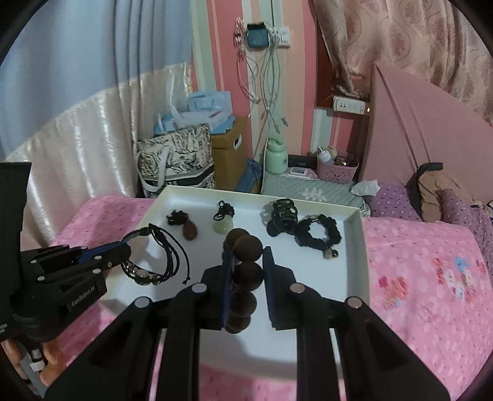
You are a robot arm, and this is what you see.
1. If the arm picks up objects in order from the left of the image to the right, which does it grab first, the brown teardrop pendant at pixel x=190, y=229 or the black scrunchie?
The brown teardrop pendant
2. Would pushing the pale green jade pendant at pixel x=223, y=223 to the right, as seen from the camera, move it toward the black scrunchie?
Yes
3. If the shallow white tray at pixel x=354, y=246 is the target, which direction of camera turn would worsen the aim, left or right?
Left
